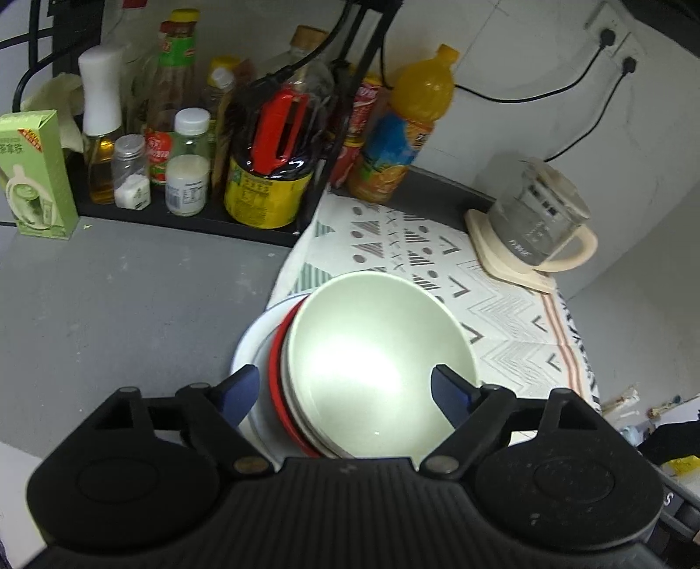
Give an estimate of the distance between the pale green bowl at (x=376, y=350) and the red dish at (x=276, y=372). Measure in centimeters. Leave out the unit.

10.2

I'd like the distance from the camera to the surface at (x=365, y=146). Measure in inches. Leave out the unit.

18.3

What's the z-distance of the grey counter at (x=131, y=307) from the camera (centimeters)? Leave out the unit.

29.4

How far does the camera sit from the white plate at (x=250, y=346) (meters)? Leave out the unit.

0.284

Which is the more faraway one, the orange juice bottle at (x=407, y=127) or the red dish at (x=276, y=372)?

orange juice bottle

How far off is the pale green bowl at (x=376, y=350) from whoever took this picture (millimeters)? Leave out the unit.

279

